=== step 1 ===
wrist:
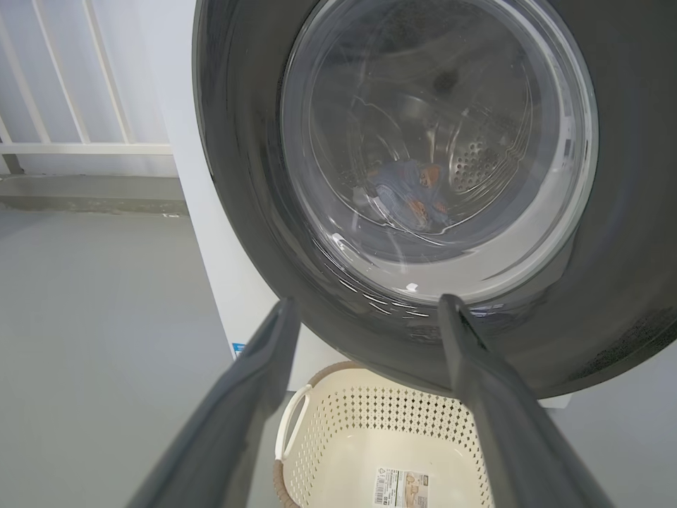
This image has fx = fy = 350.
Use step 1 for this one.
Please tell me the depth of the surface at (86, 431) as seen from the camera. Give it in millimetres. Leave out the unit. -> 584
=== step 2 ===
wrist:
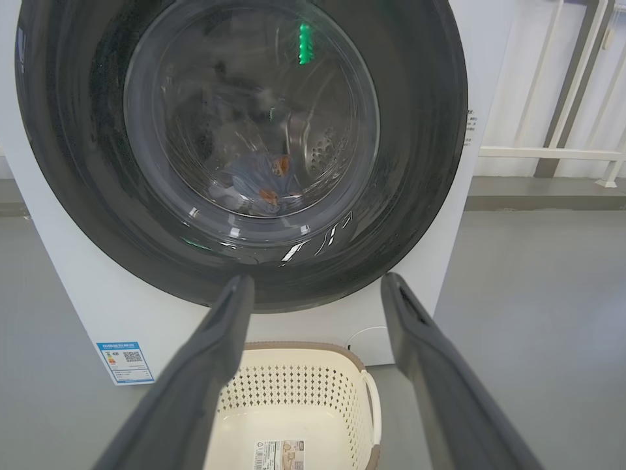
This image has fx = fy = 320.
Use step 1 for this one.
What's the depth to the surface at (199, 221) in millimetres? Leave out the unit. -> 448
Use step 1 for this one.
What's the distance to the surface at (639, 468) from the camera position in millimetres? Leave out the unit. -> 436
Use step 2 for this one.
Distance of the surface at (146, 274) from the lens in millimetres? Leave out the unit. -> 404
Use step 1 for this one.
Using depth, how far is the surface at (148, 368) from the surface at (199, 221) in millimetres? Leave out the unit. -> 399
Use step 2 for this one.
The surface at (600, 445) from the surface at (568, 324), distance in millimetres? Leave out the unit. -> 287
